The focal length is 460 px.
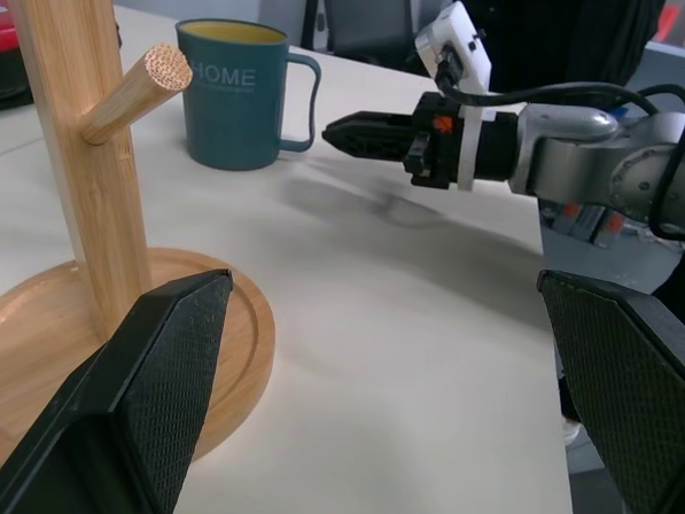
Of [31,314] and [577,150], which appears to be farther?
[577,150]

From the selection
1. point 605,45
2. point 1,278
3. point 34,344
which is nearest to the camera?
point 34,344

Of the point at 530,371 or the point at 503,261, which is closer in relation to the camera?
the point at 530,371

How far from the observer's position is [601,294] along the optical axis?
0.264 feet

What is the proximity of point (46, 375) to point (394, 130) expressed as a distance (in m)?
0.251

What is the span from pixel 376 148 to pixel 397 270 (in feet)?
0.344

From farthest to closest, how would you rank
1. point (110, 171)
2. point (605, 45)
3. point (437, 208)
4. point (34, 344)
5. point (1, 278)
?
point (605, 45), point (437, 208), point (1, 278), point (34, 344), point (110, 171)

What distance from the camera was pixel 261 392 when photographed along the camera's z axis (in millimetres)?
195

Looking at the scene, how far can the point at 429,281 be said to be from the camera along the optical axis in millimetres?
283

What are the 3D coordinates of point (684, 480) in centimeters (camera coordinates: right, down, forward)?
(4.6, 3.0, 6.1)

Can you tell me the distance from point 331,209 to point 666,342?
280 millimetres

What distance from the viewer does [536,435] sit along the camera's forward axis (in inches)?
8.07

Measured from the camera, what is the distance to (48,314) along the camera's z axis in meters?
0.201

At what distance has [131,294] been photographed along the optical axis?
178 millimetres

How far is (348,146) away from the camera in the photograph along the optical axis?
352 mm

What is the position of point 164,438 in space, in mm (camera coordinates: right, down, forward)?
(-27, 27, 68)

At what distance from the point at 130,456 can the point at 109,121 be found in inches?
3.83

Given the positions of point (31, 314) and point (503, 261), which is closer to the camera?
point (31, 314)

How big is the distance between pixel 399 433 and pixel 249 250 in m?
0.143

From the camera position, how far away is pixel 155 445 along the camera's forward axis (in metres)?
0.066

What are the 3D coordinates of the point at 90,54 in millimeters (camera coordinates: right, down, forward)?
(-72, -58, 129)

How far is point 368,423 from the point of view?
0.195 m
